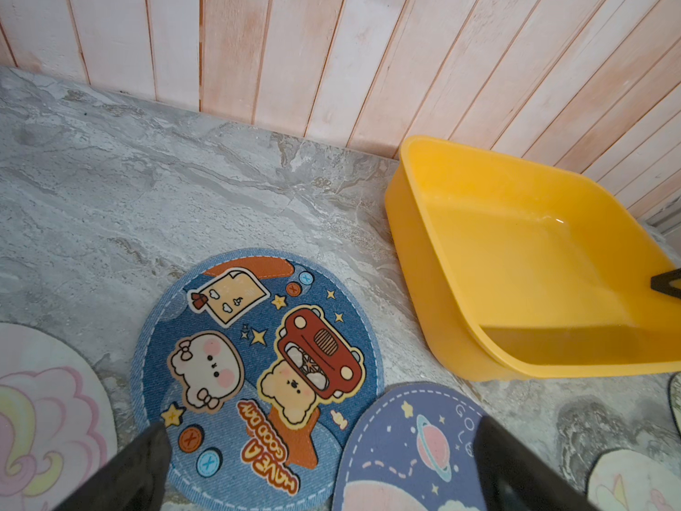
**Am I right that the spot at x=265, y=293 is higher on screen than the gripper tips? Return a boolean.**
true

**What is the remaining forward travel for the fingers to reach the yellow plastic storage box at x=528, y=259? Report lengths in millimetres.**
284

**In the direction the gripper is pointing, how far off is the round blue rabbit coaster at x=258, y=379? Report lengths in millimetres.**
95

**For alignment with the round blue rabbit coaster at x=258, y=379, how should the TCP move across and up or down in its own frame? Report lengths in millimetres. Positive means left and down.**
(+45, +83)

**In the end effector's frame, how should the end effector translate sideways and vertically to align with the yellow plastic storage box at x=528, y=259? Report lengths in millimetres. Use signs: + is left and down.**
(-263, +91)

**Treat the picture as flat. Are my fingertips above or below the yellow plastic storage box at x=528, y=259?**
below

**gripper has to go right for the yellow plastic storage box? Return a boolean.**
true

